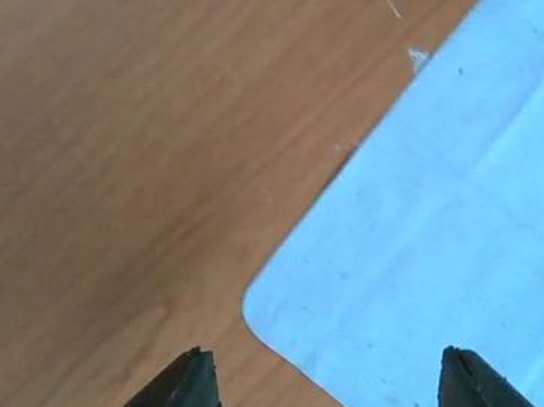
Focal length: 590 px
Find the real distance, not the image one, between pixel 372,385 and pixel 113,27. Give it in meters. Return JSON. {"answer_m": 0.126}
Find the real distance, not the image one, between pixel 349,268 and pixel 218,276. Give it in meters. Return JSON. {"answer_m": 0.038}
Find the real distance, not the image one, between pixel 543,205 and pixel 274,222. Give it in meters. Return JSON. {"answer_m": 0.079}
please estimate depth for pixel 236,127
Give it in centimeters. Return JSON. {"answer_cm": 16.8}
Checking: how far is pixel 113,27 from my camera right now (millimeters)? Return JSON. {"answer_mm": 168}
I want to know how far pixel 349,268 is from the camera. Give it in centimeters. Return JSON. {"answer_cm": 16.9}
